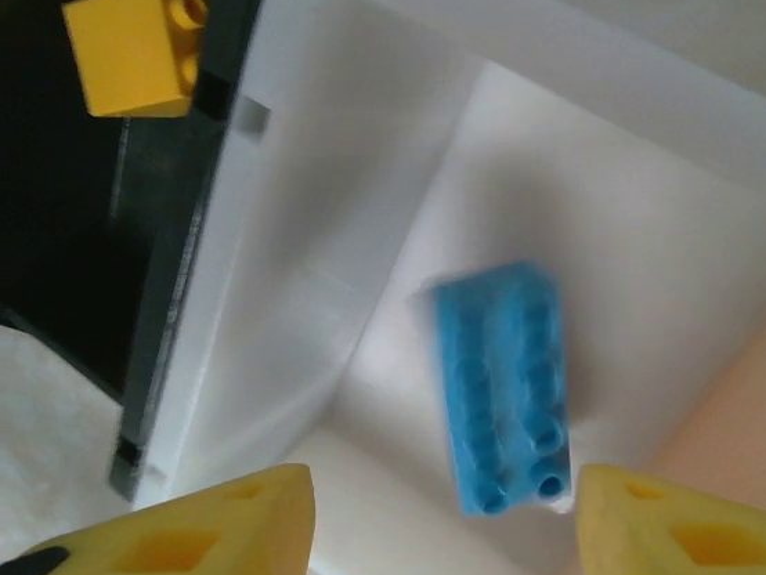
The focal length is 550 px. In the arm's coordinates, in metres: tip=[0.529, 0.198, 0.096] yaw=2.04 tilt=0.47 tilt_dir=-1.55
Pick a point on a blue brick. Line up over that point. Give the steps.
Blue brick: pixel (501, 405)
Going straight down, the gripper lands at: (517, 392)
Error right in the image ≈ -0.004 m
Error up in the image ≈ -0.005 m
Image right, in the arm's axes = (cos(yaw), sin(yaw)) = (cos(2.04), sin(2.04)) = (-0.452, 0.892)
Image up, in the arm's axes = (-sin(yaw), cos(yaw)) = (-0.892, -0.452)
Move = error right · image right + error up · image up = -0.004 · (-0.452, 0.892) + (-0.005) · (-0.892, -0.452) = (0.006, -0.001) m
Target = tip + move = (0.529, 0.198) + (0.006, -0.001) = (0.535, 0.197) m
Length of the move = √(0.006² + (-0.001)²) = 0.006 m
Lined up to begin with (within 0.02 m)? 0.006 < 0.02, so yes
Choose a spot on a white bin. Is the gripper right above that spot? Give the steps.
White bin: pixel (650, 170)
Going straight down, the gripper lands at: (517, 392)
Error right in the image ≈ 0.024 m
Error up in the image ≈ 0.051 m
Image right, in the arm's axes = (cos(yaw), sin(yaw)) = (cos(2.04), sin(2.04)) = (-0.452, 0.892)
Image up, in the arm's axes = (-sin(yaw), cos(yaw)) = (-0.892, -0.452)
Move = error right · image right + error up · image up = 0.024 · (-0.452, 0.892) + 0.051 · (-0.892, -0.452) = (-0.056, -0.002) m
Target = tip + move = (0.529, 0.198) + (-0.056, -0.002) = (0.473, 0.196) m
Length of the move = √((-0.056)² + (-0.002)²) = 0.056 m
Lined up (within 0.02 m)? 0.056 ≥ 0.02, so no
